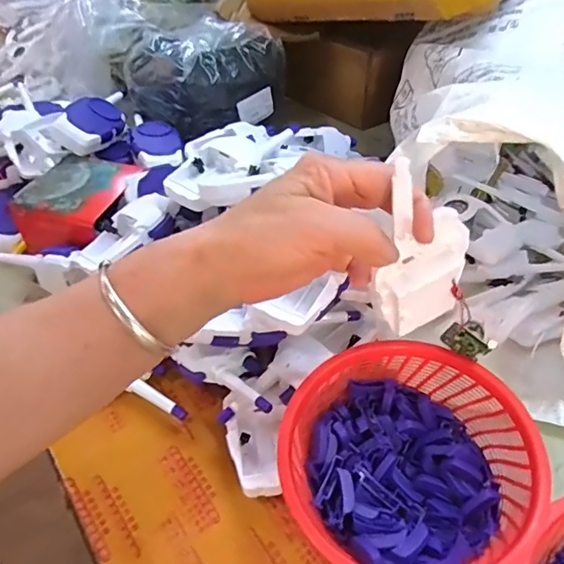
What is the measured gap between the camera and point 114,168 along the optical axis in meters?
0.63

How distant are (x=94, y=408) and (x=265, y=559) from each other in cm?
18.6

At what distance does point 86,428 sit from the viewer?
1.537 ft

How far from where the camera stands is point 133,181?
0.58 m

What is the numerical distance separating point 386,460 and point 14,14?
1323 mm

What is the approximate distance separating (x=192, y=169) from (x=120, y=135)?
0.777 ft

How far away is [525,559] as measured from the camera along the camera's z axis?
31.9 cm

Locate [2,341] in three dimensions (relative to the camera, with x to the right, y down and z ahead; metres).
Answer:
(-0.154, 0.033, 0.282)

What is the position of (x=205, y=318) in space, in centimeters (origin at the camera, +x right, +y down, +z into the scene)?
(-4.4, 2.1, 29.7)

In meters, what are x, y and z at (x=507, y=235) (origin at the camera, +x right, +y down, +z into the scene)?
(0.245, -0.051, 0.554)

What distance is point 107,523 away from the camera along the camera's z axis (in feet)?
1.35

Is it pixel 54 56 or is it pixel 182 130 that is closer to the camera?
pixel 182 130

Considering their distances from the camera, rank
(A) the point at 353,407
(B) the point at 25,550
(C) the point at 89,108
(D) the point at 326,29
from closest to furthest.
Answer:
(A) the point at 353,407 < (C) the point at 89,108 < (D) the point at 326,29 < (B) the point at 25,550

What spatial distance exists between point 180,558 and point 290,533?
8.7 cm

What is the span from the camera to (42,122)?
0.65m

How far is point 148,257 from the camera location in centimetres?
27.6

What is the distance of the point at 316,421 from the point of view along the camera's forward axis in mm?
422

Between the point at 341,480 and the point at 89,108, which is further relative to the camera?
the point at 89,108

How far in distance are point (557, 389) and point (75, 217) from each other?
0.54m

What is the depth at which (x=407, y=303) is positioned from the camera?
33.3cm

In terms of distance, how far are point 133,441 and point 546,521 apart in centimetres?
33.4

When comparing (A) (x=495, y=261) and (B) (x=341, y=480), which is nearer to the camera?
(B) (x=341, y=480)

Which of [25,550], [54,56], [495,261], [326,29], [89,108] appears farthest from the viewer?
[25,550]
